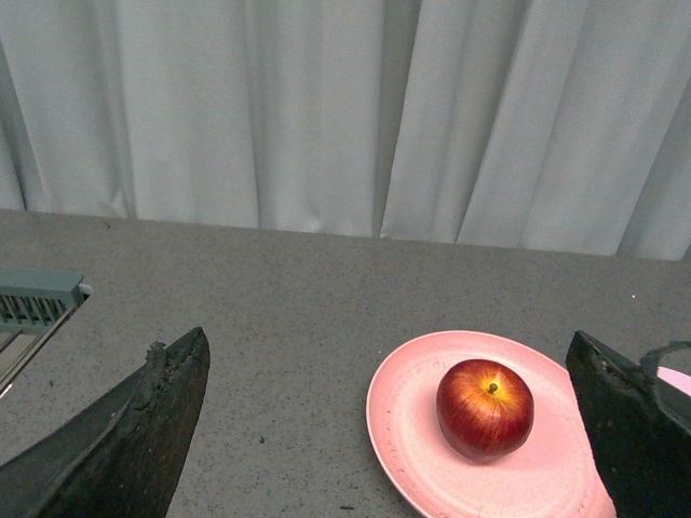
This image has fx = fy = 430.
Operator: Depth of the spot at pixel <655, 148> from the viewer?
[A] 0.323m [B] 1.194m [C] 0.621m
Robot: [C]
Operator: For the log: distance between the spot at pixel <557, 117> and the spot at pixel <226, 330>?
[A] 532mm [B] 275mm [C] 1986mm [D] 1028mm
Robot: [A]
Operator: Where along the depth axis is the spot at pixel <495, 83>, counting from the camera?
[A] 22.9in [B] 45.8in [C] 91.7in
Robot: [A]
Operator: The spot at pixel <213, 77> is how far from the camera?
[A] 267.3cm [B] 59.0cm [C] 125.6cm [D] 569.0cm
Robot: [B]
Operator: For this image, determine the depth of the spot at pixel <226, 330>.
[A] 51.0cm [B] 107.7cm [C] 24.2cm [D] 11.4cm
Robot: [A]
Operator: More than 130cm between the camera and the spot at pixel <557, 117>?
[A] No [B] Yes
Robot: [A]
